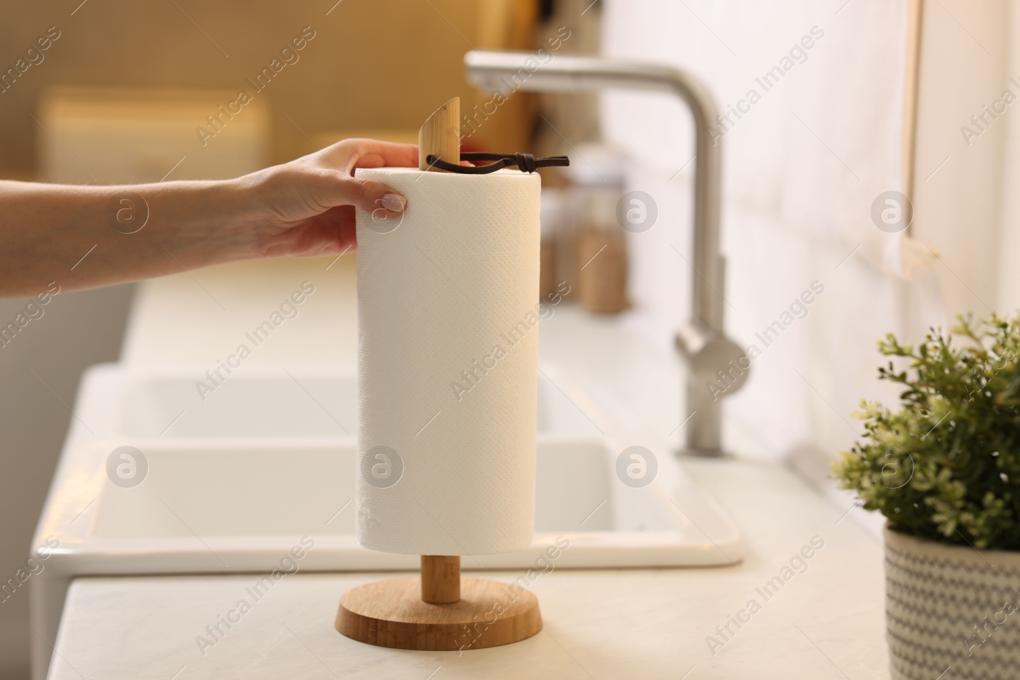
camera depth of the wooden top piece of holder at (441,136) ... 99 cm.
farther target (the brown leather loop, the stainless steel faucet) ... The stainless steel faucet.
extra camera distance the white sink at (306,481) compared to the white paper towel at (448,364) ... 41 cm.
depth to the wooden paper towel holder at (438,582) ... 102 cm.
